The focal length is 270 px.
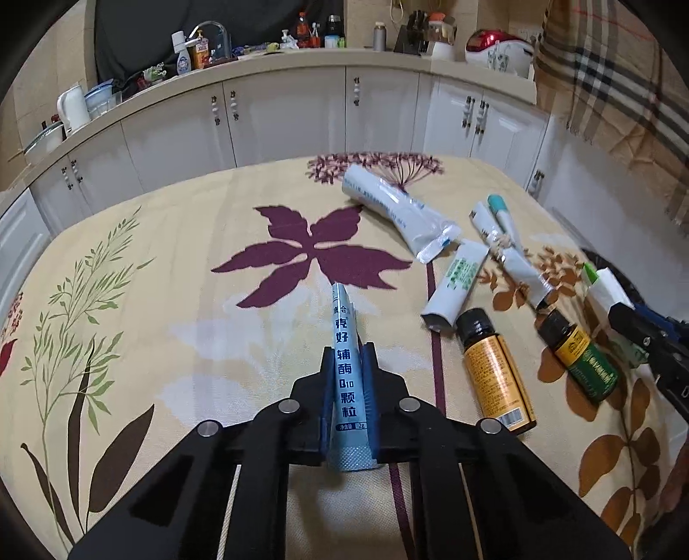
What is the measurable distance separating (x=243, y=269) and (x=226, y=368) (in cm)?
7.4

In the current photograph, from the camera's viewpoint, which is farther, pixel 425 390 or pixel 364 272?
pixel 364 272

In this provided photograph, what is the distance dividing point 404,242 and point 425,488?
6.65 inches

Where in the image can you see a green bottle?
(581, 358)

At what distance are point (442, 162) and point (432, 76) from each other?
83.9 cm

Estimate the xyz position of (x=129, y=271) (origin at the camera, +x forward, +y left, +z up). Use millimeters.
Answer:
(173, 192, 16)

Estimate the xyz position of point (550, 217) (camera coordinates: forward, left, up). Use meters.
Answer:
(0.230, -0.234, 0.083)

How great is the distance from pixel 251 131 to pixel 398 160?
77.8cm

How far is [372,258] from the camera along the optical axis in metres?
0.180

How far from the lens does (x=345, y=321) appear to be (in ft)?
0.413

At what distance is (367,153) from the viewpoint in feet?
0.995

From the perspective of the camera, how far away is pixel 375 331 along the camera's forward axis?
0.143 m

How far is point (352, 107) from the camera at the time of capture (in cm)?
82.5

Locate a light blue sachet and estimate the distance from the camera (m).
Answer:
(346, 375), 0.105 m

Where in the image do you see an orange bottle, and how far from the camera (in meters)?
(495, 371), 0.105 meters

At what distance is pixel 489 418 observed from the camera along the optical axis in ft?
0.225

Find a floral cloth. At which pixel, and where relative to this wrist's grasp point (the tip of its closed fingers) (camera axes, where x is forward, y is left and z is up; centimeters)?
(172,259), offset (5.1, 14.4, 6.0)

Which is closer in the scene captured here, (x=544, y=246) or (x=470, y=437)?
(x=470, y=437)

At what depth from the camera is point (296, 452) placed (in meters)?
0.064

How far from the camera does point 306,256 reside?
0.595 ft

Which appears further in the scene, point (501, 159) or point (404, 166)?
point (501, 159)
